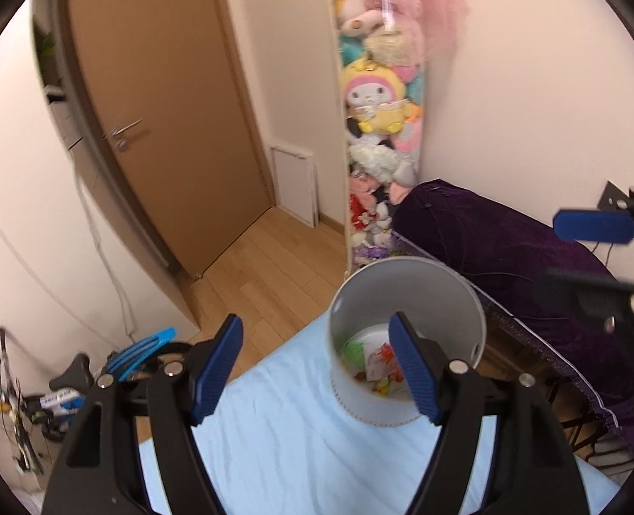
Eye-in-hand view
[INFO] depth of the green scrap at pixel <351, 350>: 0.559 m
[INFO] the white round bin at pixel <405, 298> depth: 0.458 m
[INFO] the spot at <271, 245> observed depth: 1.573 m
[INFO] 3D distance between the green scrap at pixel <351, 350> and the light blue bed sheet at pixel <293, 447>: 0.263 m
